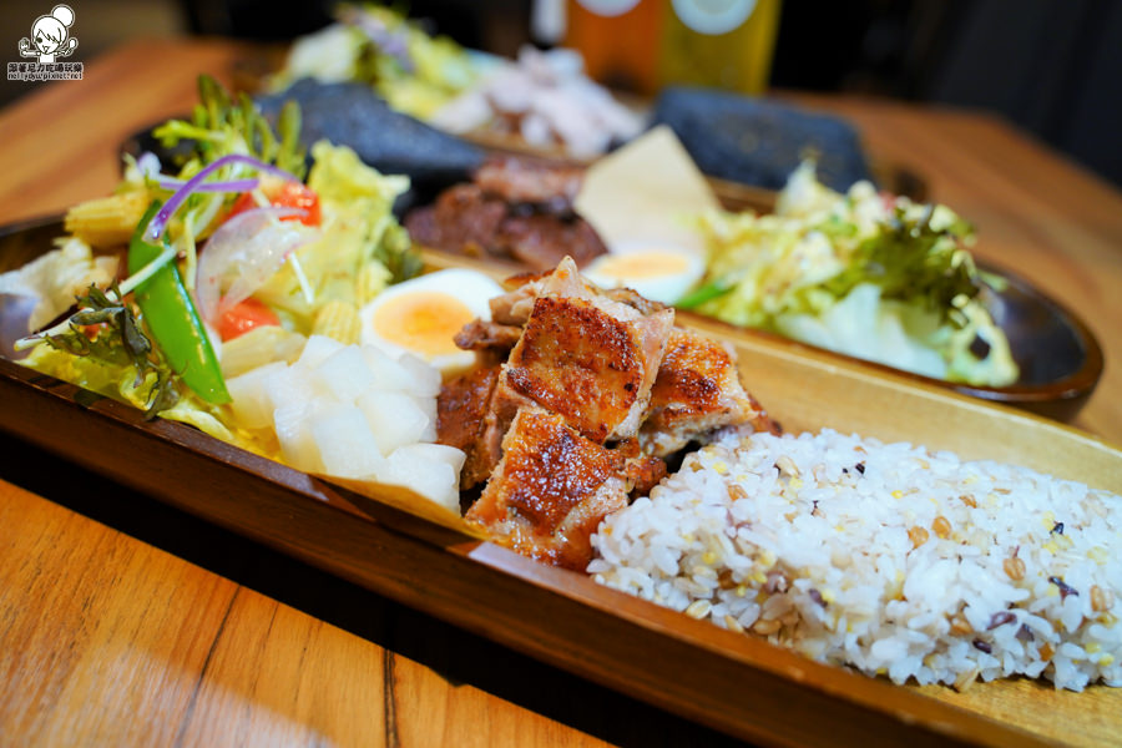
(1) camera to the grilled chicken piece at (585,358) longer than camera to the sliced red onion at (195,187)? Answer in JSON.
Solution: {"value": false}
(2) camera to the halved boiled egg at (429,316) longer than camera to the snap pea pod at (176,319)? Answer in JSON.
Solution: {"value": true}
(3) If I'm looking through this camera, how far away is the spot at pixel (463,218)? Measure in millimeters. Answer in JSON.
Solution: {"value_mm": 428}
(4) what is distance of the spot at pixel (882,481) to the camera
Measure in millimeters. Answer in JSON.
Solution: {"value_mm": 238}
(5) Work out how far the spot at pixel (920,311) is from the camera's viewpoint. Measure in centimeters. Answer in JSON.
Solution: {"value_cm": 34.4}
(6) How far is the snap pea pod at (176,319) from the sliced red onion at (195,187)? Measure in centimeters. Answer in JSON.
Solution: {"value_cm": 4.8}
